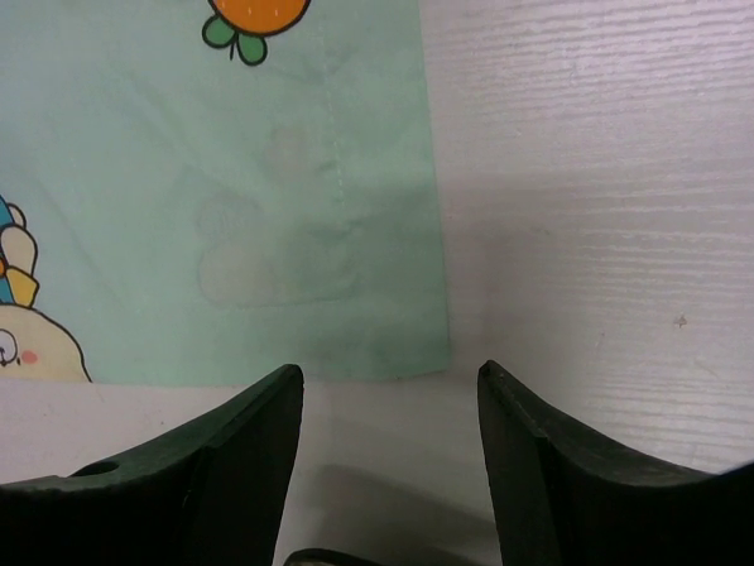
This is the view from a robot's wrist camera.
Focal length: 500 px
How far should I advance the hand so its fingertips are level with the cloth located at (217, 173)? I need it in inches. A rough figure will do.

2

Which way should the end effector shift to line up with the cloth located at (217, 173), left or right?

left

